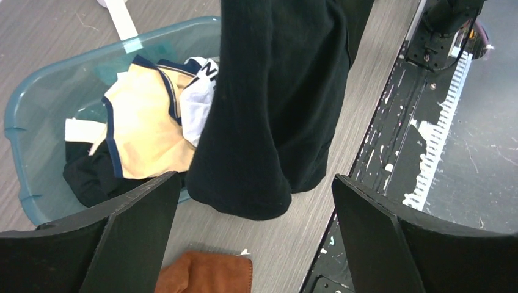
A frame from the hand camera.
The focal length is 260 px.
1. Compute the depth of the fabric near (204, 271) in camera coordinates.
About 37.2 centimetres
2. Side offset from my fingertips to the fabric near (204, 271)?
Left 7.5 centimetres
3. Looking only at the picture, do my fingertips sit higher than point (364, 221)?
Yes
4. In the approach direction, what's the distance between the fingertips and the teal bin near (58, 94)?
About 23.5 centimetres
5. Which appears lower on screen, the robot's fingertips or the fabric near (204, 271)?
The fabric near (204, 271)
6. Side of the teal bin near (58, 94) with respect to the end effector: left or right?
Left
